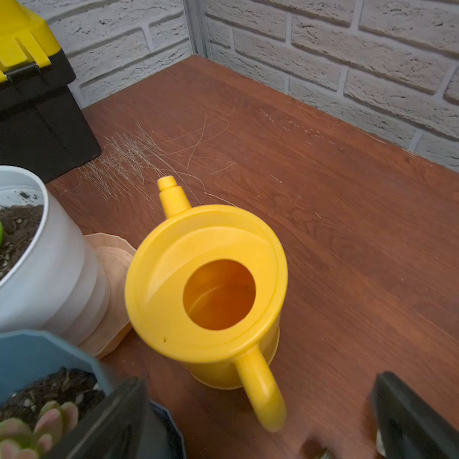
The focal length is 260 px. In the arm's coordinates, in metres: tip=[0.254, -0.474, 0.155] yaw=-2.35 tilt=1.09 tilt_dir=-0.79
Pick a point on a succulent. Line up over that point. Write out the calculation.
Succulent: pixel (47, 435)
Spot straight below the gripper: (261, 394)
Offset right in the image ≈ -0.115 m
Offset up in the image ≈ -0.015 m
Image right, in the arm's axes = (cos(yaw), sin(yaw)) = (cos(-2.35), sin(-2.35)) = (-0.703, -0.711)
Image up, in the arm's axes = (-sin(yaw), cos(yaw)) = (0.711, -0.703)
Move = offset right · image right + offset up · image up = -0.115 · (-0.703, -0.711) + (-0.015) · (0.711, -0.703) = (0.070, 0.092) m
Target = tip + move = (0.254, -0.474) + (0.070, 0.092) = (0.324, -0.382) m
Distance to move = √(0.070² + 0.092²) = 0.116 m
Already lined up (within 0.02 m)? 0.116 ≥ 0.02, so no
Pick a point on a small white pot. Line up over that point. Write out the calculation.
Small white pot: pixel (52, 293)
Spot straight below the gripper: (261, 394)
Offset right in the image ≈ -0.140 m
Offset up in the image ≈ 0.058 m
Image right, in the arm's axes = (cos(yaw), sin(yaw)) = (cos(-2.35), sin(-2.35)) = (-0.703, -0.711)
Image up, in the arm's axes = (-sin(yaw), cos(yaw)) = (0.711, -0.703)
Move = offset right · image right + offset up · image up = -0.140 · (-0.703, -0.711) + 0.058 · (0.711, -0.703) = (0.140, 0.059) m
Target = tip + move = (0.254, -0.474) + (0.140, 0.059) = (0.394, -0.415) m
Distance to move = √(0.140² + 0.059²) = 0.152 m
Already lined up (within 0.02 m)? 0.152 ≥ 0.02, so no
